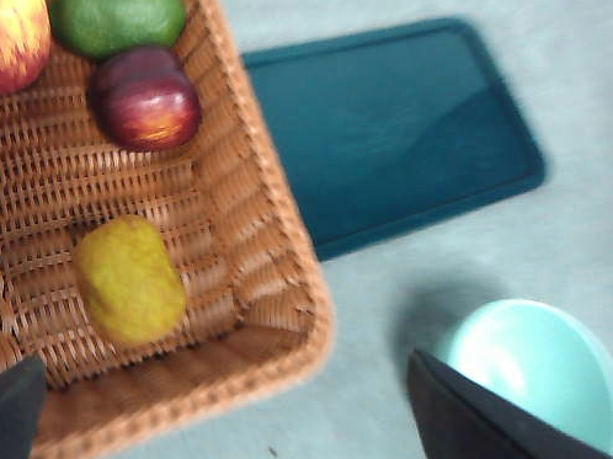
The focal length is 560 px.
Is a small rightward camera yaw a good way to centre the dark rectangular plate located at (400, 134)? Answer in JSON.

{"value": "yes"}

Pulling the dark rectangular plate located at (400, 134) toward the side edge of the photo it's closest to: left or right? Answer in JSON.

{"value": "right"}

